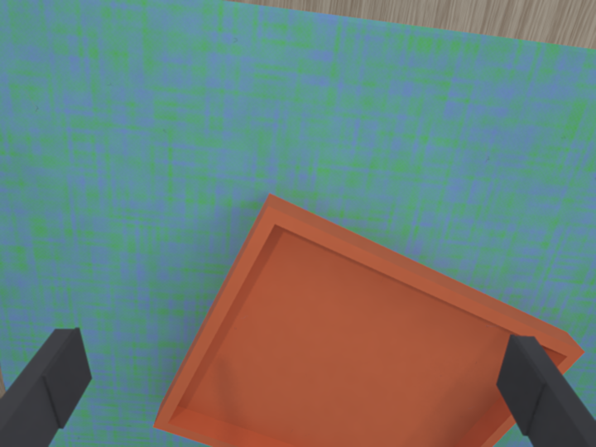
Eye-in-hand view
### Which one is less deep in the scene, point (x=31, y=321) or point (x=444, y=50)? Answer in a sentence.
Point (x=444, y=50) is closer.

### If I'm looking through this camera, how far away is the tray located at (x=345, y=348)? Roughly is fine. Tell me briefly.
Roughly 10 in.

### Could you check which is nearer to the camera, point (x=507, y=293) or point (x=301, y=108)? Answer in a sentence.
I'd say point (x=301, y=108).

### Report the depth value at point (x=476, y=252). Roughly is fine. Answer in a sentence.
It's 9 in away.

